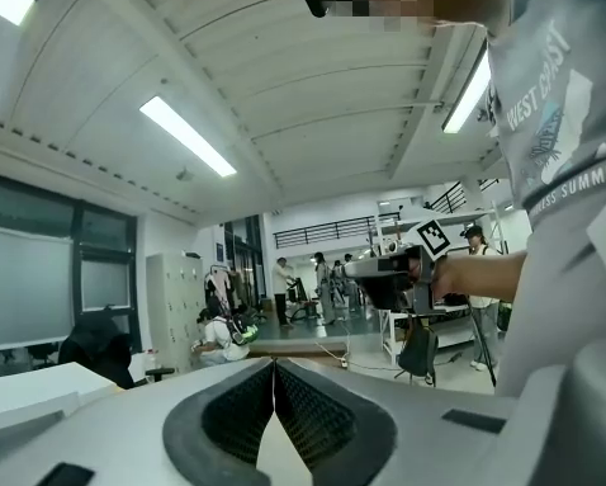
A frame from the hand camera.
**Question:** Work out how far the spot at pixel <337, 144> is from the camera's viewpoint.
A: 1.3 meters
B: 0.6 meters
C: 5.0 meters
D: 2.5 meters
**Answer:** D: 2.5 meters

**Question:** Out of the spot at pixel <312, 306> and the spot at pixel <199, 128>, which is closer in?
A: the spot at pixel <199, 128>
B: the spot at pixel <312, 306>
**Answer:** A: the spot at pixel <199, 128>

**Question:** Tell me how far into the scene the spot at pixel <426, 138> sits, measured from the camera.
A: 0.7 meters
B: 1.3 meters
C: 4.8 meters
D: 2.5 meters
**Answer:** D: 2.5 meters

